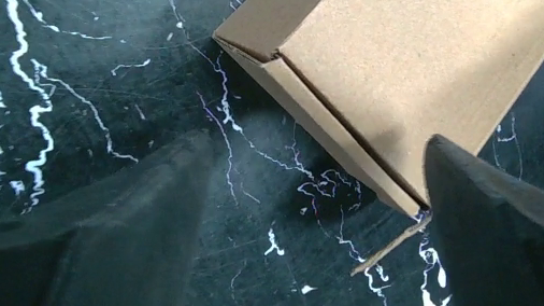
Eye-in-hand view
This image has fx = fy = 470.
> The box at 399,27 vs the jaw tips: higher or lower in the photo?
Higher.
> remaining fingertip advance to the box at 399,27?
Approximately 3.0 centimetres.
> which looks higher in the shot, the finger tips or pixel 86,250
The finger tips.
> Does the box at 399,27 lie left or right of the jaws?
Right.
